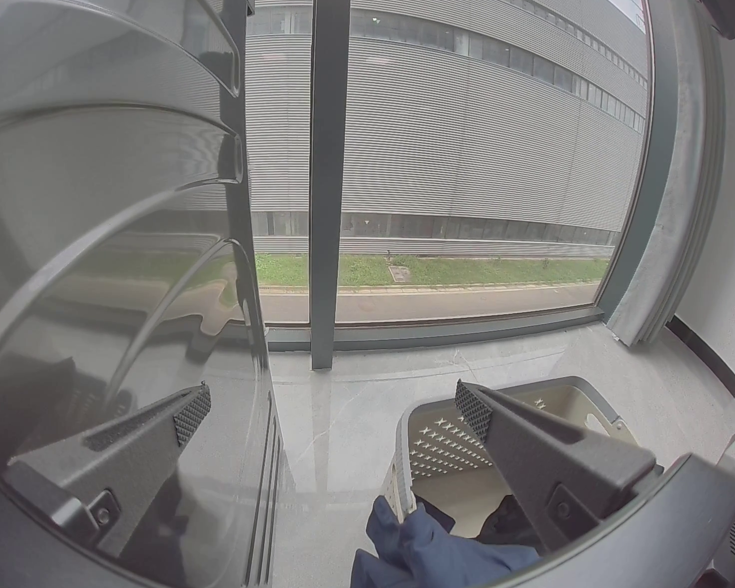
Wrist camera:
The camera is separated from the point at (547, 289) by 107.6cm.
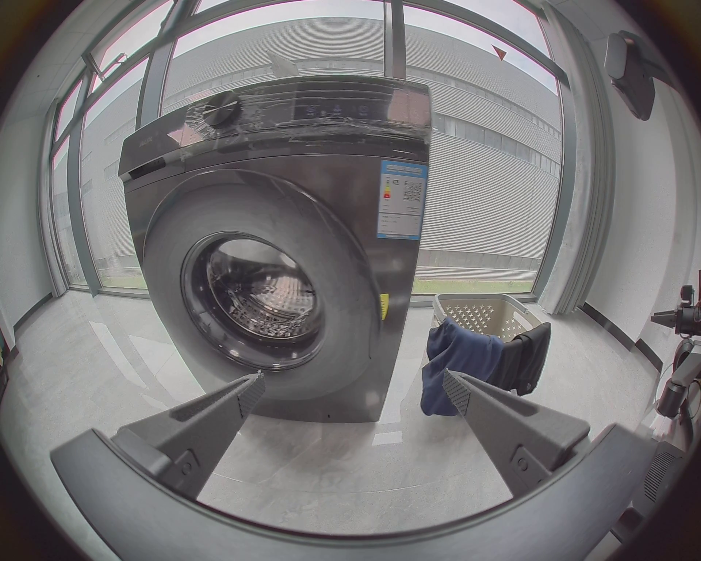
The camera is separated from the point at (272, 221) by 24.3cm.
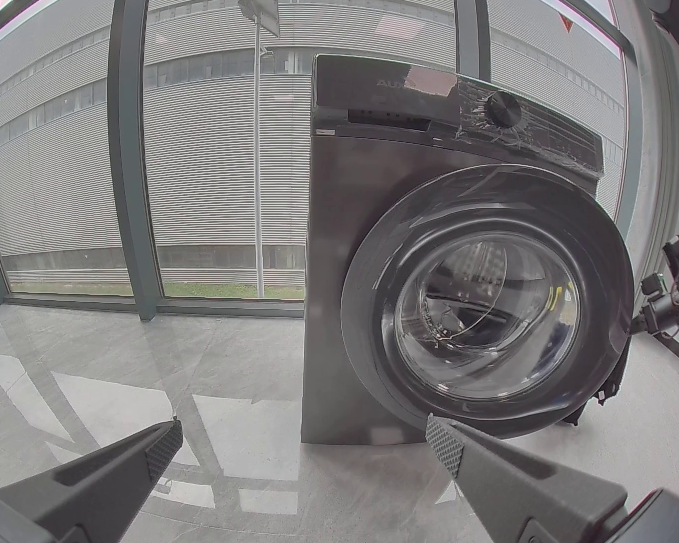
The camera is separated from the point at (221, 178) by 102.4cm.
